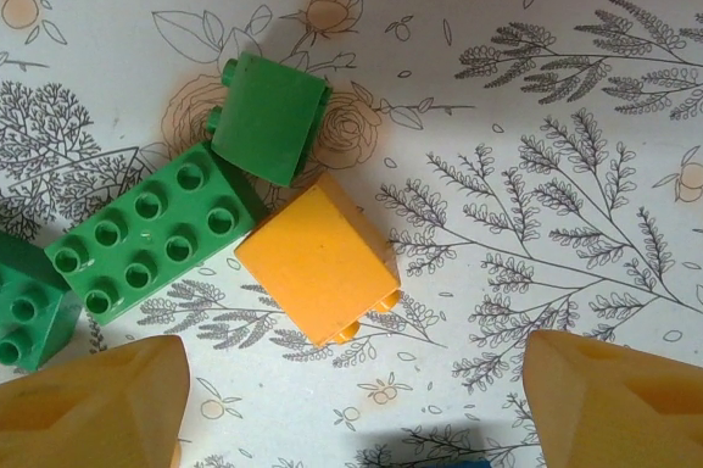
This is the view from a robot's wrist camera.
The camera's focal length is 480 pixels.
Prompt: Question for the scene: gripper goes 20 mm ahead in its facing direction — is the yellow lego near 318,255 still beyond it? (Y/N)
Response: Y

Prompt: Camera distance of the curved green brick near 264,127? (in mm) Reply in plain English.
Response: The picture puts the curved green brick near 264,127 at a depth of 134 mm.

Prompt: Figure out the three-component gripper-frame offset to the green lego near 196,205. (in mm) Reply in plain English.
Response: The end effector reaches the green lego near 196,205 with its fingertips after moving 48 mm to the left, 1 mm up and 60 mm forward.

